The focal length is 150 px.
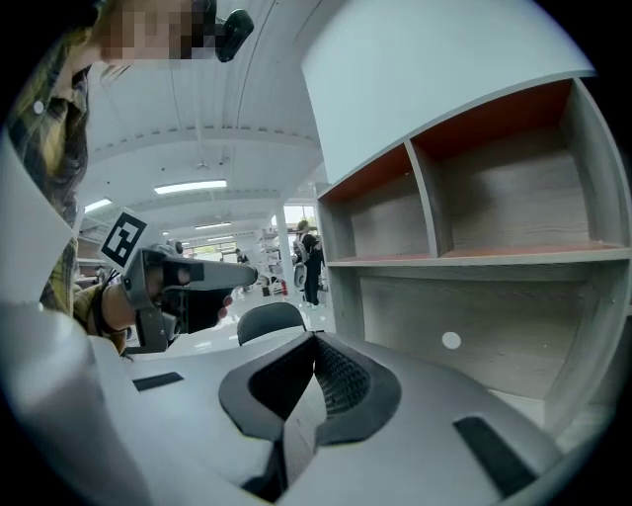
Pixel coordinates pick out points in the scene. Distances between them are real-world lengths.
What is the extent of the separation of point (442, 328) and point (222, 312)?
1.550ft

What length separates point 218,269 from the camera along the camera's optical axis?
14.1 cm

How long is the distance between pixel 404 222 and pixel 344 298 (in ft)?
0.993

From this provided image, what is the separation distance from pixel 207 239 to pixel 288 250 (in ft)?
8.311

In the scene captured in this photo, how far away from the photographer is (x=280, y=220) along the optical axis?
3783 mm

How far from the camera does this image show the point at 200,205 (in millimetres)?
3026

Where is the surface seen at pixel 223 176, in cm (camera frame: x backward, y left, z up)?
(-247.5, 185.4, 159.6)

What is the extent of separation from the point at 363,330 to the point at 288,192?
11.868 ft

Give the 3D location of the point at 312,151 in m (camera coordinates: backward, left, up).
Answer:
(-2.304, 0.070, 1.845)

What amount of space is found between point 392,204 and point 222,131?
236.7 centimetres

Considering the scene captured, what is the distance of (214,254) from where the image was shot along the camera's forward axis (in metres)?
3.871

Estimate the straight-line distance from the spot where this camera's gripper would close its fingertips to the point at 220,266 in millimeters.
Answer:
111

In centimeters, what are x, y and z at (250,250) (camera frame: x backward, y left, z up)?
(-443.1, 207.8, 17.8)

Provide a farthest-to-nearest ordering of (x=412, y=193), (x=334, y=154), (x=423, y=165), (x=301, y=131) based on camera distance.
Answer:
(x=301, y=131) → (x=334, y=154) → (x=412, y=193) → (x=423, y=165)

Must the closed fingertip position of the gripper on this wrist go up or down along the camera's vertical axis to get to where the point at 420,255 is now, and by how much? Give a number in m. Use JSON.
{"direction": "up", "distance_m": 0.055}

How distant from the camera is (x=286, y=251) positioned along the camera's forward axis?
12.424 ft

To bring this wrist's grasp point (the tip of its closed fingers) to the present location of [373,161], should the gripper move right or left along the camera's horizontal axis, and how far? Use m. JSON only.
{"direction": "right", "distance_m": 0.125}

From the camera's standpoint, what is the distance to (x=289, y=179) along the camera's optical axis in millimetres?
3217

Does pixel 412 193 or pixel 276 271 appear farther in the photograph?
pixel 276 271

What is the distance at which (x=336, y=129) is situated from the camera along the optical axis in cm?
49.6

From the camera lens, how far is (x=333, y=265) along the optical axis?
43.9 cm

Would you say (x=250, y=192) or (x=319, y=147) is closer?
(x=319, y=147)

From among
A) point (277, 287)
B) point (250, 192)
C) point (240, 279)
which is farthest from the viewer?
point (277, 287)

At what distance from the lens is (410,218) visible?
0.343 metres

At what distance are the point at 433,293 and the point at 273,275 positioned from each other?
4165 mm

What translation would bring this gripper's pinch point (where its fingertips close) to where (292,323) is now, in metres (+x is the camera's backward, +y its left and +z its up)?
(-0.847, 0.154, -0.406)

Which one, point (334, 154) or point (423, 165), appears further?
point (334, 154)
